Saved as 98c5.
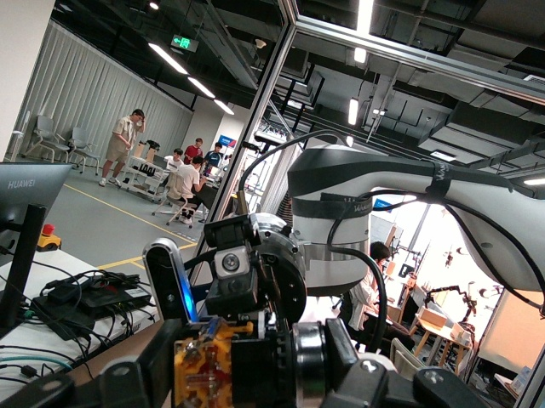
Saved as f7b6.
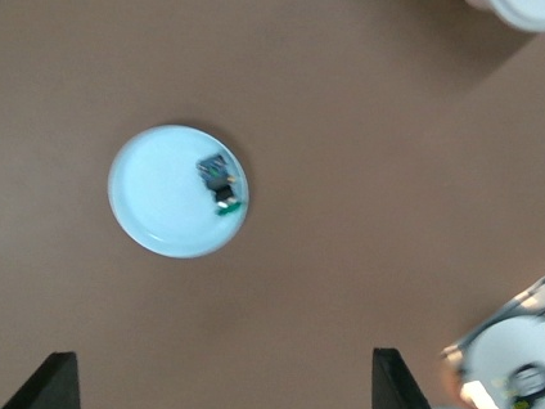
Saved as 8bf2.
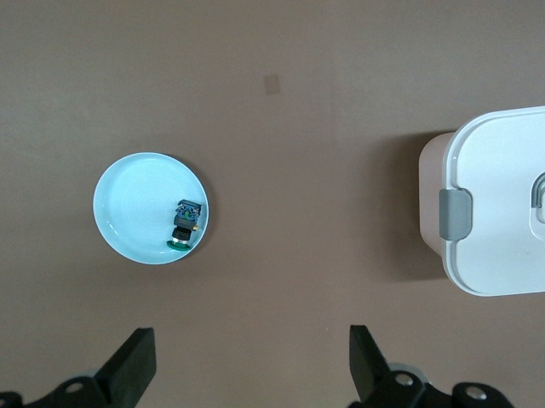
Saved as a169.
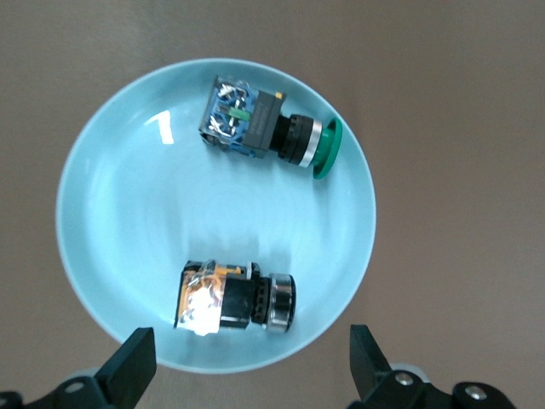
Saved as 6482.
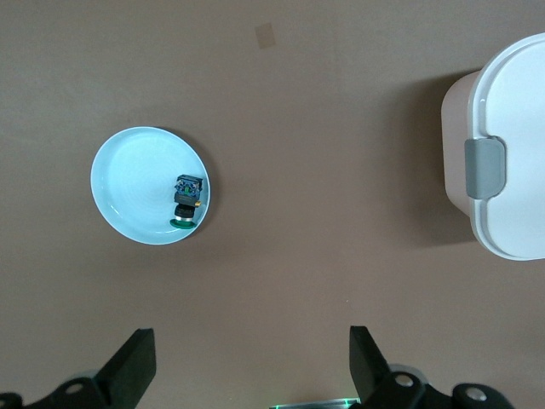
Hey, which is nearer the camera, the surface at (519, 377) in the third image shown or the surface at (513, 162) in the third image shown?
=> The surface at (513, 162) in the third image shown.
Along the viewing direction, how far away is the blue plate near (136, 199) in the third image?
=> Roughly 540 mm.
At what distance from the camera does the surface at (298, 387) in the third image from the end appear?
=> Roughly 615 mm.
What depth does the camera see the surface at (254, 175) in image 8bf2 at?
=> Roughly 539 mm.
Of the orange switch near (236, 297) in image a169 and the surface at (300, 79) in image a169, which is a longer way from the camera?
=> The surface at (300, 79) in image a169.
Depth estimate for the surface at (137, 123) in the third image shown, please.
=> Roughly 519 mm.
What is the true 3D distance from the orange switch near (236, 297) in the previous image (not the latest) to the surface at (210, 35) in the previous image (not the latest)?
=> Roughly 159 mm.
